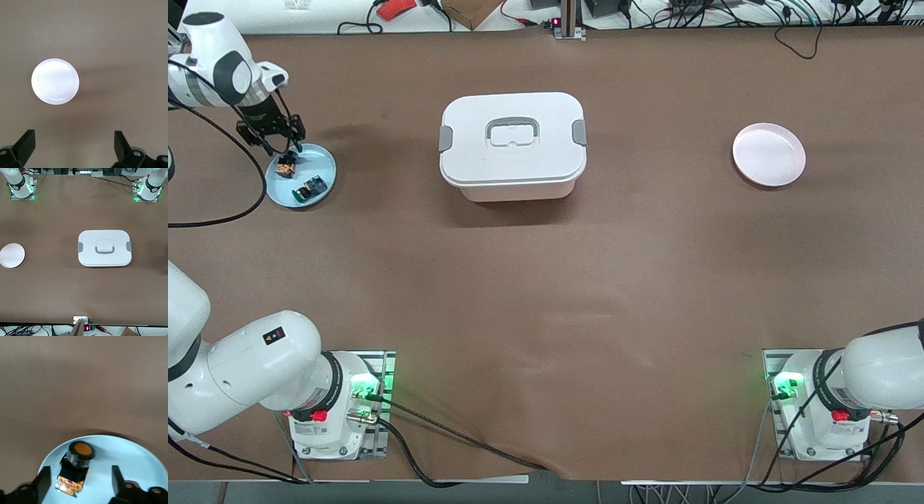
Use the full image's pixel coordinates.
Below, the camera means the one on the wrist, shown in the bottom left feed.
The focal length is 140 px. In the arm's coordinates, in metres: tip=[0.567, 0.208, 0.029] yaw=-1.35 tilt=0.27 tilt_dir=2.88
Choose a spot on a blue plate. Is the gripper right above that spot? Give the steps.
Blue plate: at (136, 467)
Spot straight below the gripper: (82, 467)
Error right in the picture ≈ 0.070 m
Error up in the picture ≈ -0.015 m
Picture right, in the arm's axes = (cos(yaw), sin(yaw)) = (cos(-1.35), sin(-1.35)) = (0.219, -0.976)
Picture up, in the arm's axes = (-sin(yaw), cos(yaw)) = (0.976, 0.219)
Move = error right × picture right + error up × picture up = 0.070 × (0.219, -0.976) + (-0.015) × (0.976, 0.219) = (0.001, -0.072) m
Target = tip + move = (0.567, 0.208) + (0.001, -0.072) = (0.568, 0.136) m
Length of the move = √(0.001² + (-0.072)²) = 0.072 m
Lined up (within 0.02 m)? 0.072 ≥ 0.02, so no
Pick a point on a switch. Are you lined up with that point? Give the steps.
Switch: at (75, 469)
Spot straight below the gripper: (82, 467)
Error right in the picture ≈ -0.009 m
Error up in the picture ≈ -0.004 m
Picture right, in the arm's axes = (cos(yaw), sin(yaw)) = (cos(-1.35), sin(-1.35)) = (0.219, -0.976)
Picture up, in the arm's axes = (-sin(yaw), cos(yaw)) = (0.976, 0.219)
Move = error right × picture right + error up × picture up = -0.009 × (0.219, -0.976) + (-0.004) × (0.976, 0.219) = (-0.006, 0.008) m
Target = tip + move = (0.567, 0.208) + (-0.006, 0.008) = (0.561, 0.216) m
Length of the move = √((-0.006)² + 0.008²) = 0.010 m
Lined up (within 0.02 m)? 0.010 < 0.02, so yes
